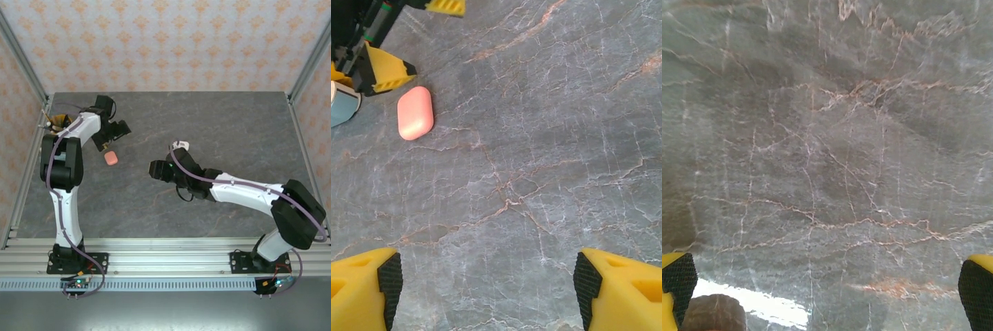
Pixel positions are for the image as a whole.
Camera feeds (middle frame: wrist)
Q1. Would the gripper still be short of the closed coral-pink charging case at (414,112) after advancing 30 cm in the direction it points? Write 1 for yes and 0 for no.
A1. 0

Q2. Estimate the left/right move needed to align the gripper with the closed coral-pink charging case at (414,112). Use cm.
A2. 8.0 cm left

